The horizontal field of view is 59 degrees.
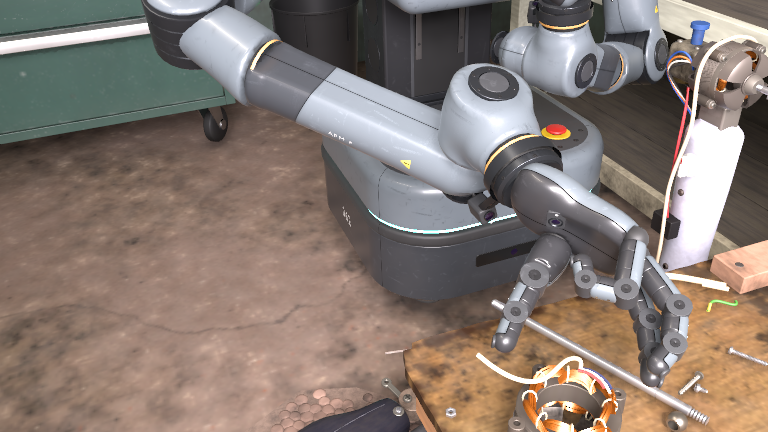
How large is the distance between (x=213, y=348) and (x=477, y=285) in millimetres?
439

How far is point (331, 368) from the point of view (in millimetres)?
1049

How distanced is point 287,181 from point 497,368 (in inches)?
45.35

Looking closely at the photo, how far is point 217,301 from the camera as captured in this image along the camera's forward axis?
1.196 metres

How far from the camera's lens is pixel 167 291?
1.224 meters

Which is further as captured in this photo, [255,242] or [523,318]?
[255,242]

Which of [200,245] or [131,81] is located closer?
[200,245]

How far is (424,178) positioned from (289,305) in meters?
0.602

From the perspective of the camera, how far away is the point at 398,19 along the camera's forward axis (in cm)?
116.2

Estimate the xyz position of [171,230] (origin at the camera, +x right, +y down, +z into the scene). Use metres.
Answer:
(-0.432, 0.029, 1.393)

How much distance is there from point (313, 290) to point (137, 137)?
2.727ft

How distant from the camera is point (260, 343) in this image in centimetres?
110.2

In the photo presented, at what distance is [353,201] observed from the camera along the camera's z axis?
3.832 feet

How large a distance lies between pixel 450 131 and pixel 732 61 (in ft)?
1.322

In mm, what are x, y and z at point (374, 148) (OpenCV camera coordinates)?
(-9, -64, 648)

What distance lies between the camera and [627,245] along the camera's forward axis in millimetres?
486

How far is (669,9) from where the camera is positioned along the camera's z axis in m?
1.179

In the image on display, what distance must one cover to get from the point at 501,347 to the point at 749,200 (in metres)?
1.015

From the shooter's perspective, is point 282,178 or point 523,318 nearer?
point 523,318

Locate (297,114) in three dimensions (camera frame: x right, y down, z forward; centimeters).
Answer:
(-8.4, -9.9, 66.7)

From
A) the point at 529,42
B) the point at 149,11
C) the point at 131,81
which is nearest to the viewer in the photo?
the point at 149,11

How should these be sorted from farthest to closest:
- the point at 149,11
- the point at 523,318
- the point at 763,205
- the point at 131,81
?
1. the point at 131,81
2. the point at 763,205
3. the point at 149,11
4. the point at 523,318

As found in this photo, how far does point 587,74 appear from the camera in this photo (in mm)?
835
